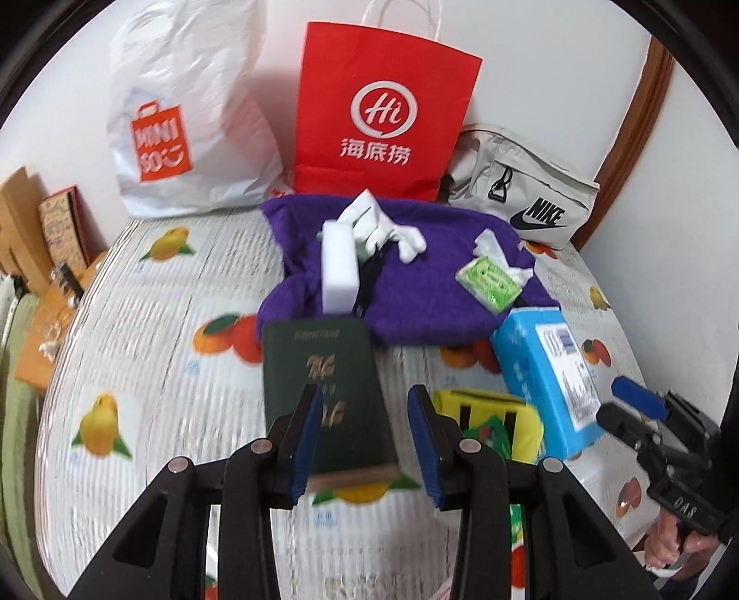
Q: Could you estimate how far the white MINISO plastic bag located at (x=184, y=120) is from the camera?
A: 19.9 centimetres
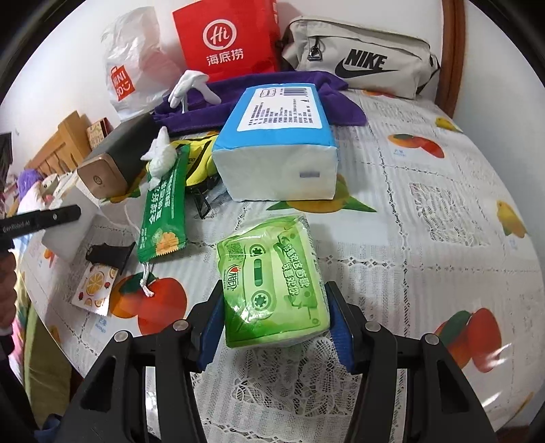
Q: Could you estimate how far the surface at (x=430, y=170) is from the camera?
A: 18.3 centimetres
